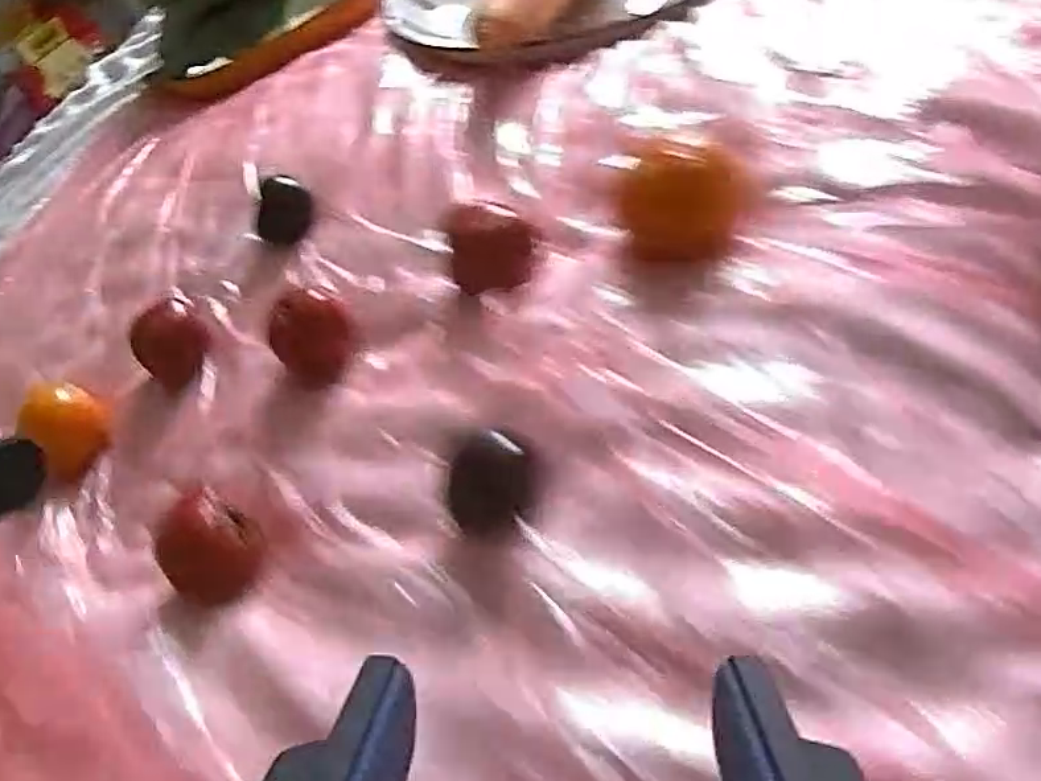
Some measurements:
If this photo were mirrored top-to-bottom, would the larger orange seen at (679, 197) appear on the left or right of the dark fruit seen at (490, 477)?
Right
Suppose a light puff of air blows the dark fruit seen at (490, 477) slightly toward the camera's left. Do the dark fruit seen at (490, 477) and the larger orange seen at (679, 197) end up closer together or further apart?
Further apart
